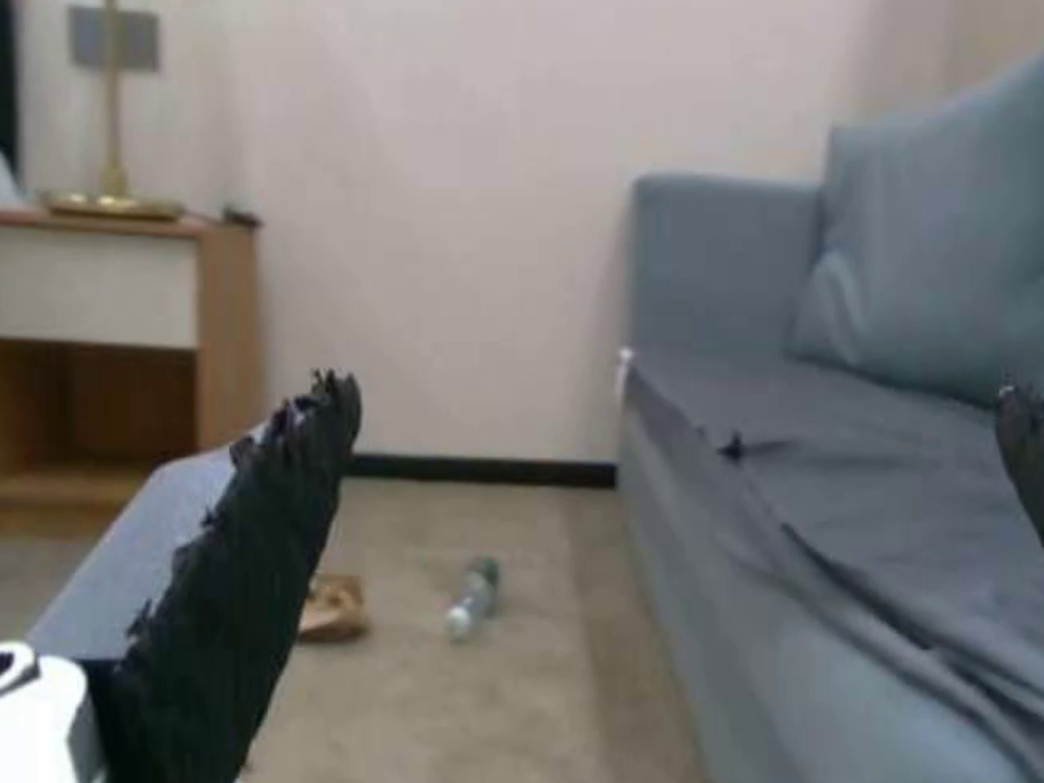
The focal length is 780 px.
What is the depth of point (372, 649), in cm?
115.9
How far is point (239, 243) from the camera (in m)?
1.555
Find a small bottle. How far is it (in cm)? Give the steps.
Pixel: (478, 600)
Edges: (459, 641), (492, 561)
Apparent span = sqrt((492 - 459)^2 + (641 - 561)^2) = 87 px
Physical span ≈ 13.6 cm
Depth = focal length * physical span / apparent span = 780 * 13.6 / 87 = 121.9 cm
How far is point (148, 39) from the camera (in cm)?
166.2
